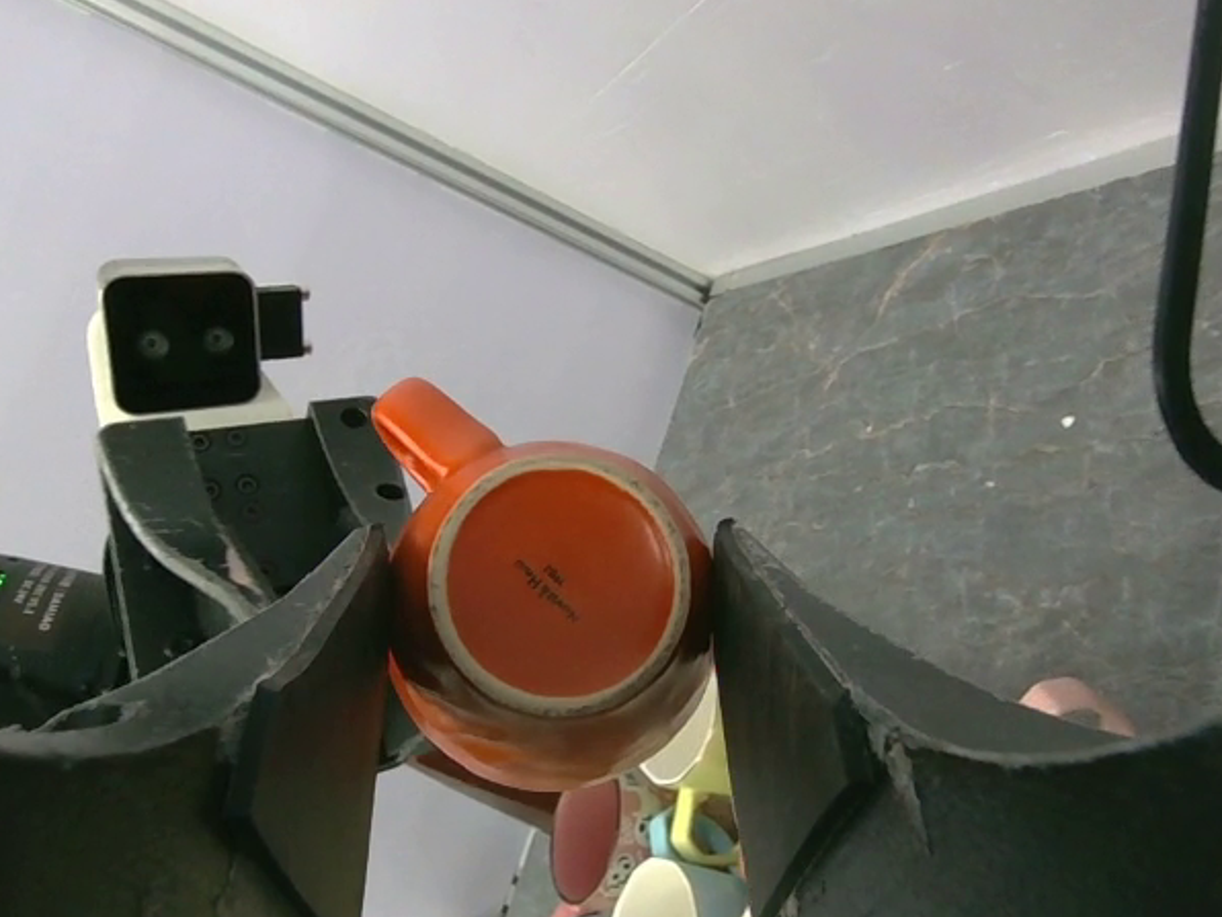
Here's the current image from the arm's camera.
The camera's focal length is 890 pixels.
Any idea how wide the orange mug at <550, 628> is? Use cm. The orange mug at <550, 628> is approximately 4.6 centimetres in width.
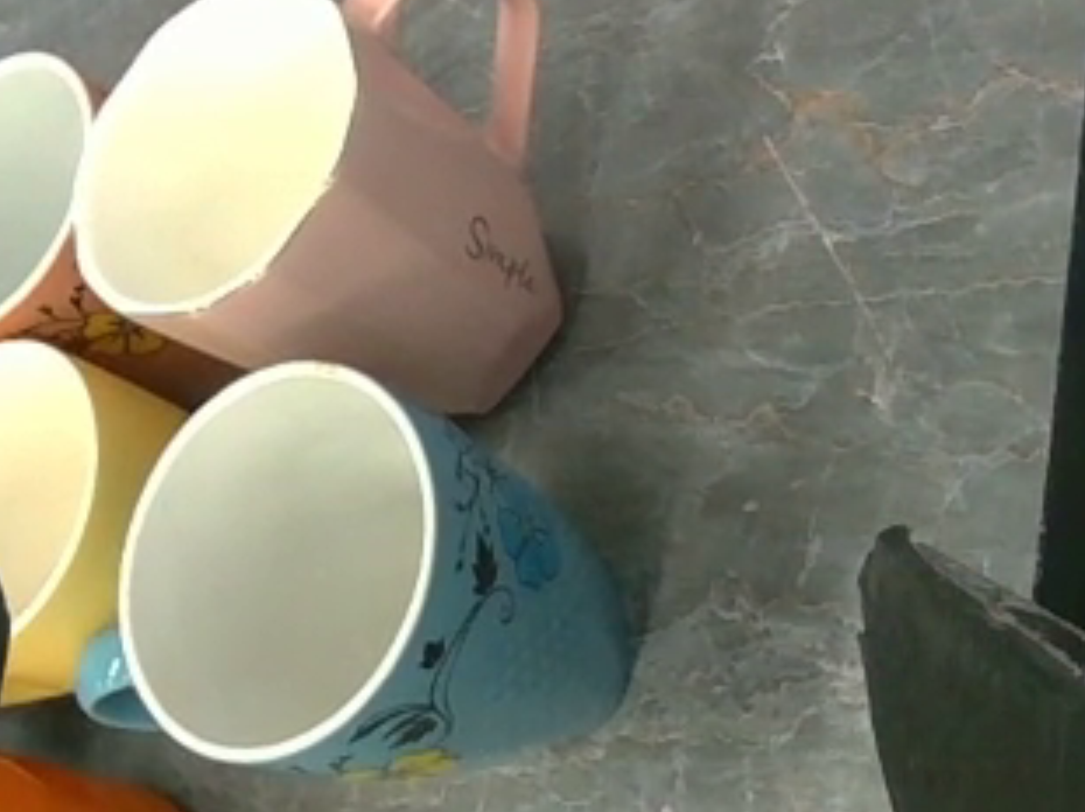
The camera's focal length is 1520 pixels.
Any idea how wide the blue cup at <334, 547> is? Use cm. The blue cup at <334, 547> is approximately 7.0 centimetres in width.
